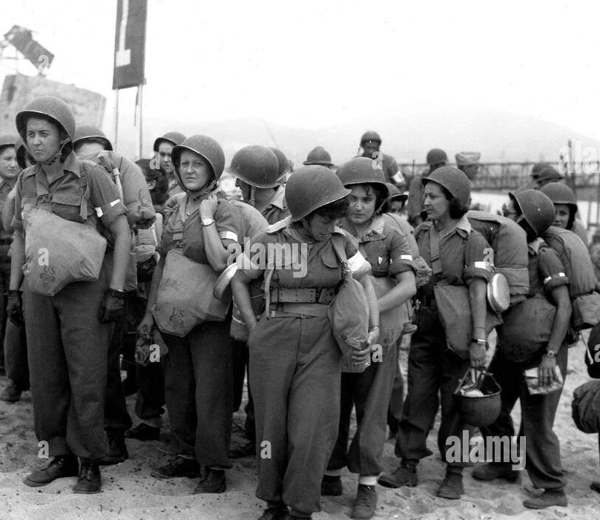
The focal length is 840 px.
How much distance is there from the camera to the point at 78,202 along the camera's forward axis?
4.48m

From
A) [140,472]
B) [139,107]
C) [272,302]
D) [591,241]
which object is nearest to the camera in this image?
[272,302]

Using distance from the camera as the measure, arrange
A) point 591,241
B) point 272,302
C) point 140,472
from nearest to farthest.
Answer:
point 272,302, point 140,472, point 591,241

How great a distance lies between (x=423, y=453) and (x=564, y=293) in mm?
1314

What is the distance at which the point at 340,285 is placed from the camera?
13.7ft

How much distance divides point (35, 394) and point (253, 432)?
65.2 inches

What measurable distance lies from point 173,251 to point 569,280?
7.90 ft

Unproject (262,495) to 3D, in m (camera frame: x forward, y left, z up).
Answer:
(4.24, 0.19, -1.20)

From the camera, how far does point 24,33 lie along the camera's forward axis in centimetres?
1017

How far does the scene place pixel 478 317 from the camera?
491 cm

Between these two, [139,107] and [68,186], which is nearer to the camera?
[68,186]

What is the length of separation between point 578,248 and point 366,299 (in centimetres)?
180

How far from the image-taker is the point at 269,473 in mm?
4201

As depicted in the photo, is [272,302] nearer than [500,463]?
Yes

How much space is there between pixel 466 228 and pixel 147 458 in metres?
2.44

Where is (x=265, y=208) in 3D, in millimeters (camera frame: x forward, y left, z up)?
(5063, 206, 311)

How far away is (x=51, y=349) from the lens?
451cm

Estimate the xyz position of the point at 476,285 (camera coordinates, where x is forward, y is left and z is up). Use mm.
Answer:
(4956, -1029, -149)

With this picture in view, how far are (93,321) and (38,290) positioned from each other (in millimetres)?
359

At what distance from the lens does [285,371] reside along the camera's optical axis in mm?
4119

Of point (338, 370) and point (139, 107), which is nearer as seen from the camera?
point (338, 370)

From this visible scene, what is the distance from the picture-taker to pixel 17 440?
5244 millimetres

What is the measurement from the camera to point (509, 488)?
5.45m
